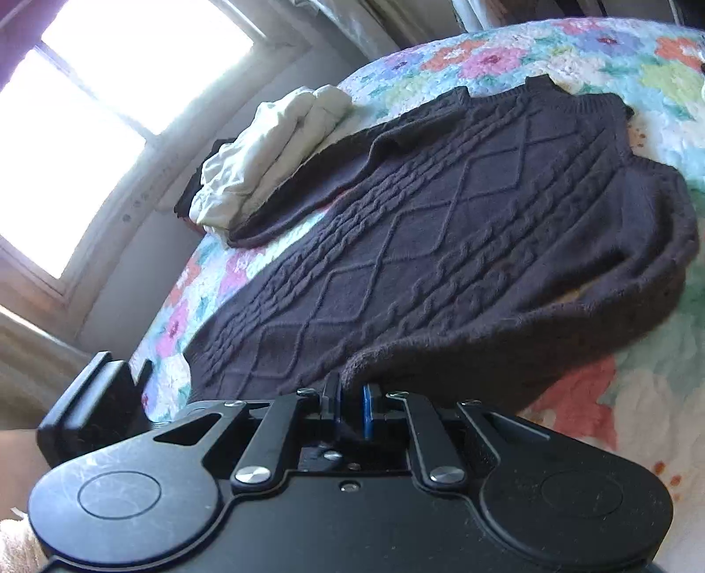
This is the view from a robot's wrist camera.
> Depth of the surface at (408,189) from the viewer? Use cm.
39.1 centimeters
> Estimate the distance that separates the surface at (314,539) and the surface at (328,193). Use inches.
20.9 inches
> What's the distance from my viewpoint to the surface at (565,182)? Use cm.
25.5 centimeters
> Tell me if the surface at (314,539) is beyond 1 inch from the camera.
yep
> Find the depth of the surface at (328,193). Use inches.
20.6 inches
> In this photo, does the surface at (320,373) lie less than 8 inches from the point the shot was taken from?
nope
